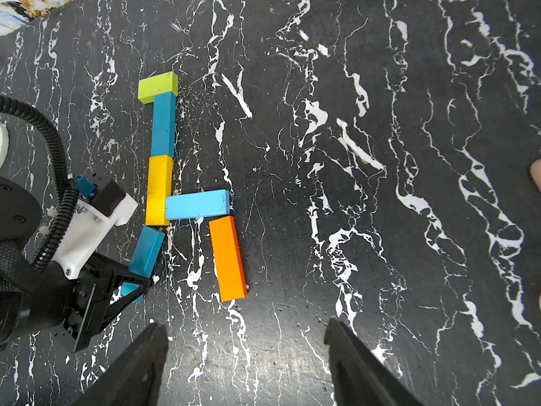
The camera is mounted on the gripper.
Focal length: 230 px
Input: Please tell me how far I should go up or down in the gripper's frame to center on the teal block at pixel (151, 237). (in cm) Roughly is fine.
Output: down 9
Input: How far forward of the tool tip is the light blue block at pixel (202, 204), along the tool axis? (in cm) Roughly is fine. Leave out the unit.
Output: 20
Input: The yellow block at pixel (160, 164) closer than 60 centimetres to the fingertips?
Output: Yes.
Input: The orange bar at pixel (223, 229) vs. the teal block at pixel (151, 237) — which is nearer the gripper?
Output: orange bar
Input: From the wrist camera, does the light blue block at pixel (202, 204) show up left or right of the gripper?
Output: left
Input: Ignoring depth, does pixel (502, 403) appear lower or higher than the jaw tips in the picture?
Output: Lower.
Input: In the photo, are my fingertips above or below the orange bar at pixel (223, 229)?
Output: Below.
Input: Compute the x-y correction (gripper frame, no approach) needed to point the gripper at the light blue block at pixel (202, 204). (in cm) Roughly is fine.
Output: left 6; down 5
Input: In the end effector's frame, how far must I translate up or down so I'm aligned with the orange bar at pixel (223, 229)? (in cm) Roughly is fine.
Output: down 7
